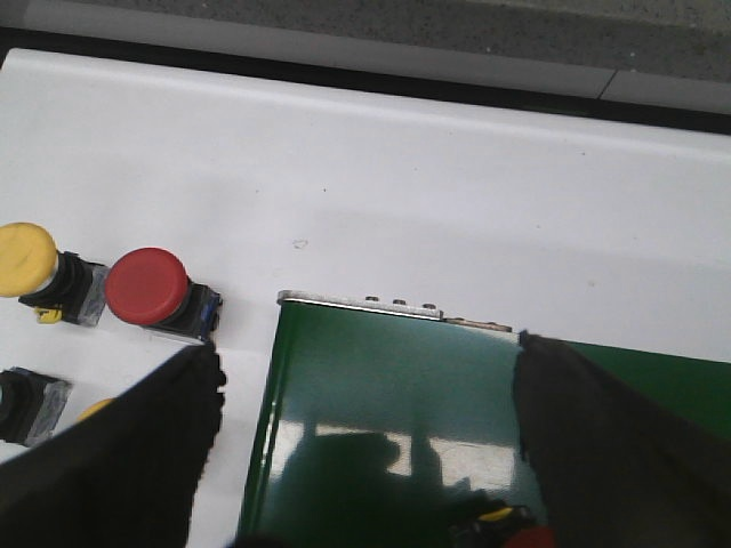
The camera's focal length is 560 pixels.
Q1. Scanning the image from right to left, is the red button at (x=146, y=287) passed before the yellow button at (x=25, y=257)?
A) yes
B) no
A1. A)

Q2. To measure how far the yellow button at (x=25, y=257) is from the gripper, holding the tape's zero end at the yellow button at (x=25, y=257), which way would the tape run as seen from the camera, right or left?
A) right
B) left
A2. A)

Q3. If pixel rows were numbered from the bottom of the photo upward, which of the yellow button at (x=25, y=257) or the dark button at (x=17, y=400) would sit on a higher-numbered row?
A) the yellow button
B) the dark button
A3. A)

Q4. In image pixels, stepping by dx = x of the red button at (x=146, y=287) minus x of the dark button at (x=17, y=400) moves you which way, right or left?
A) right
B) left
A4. A)

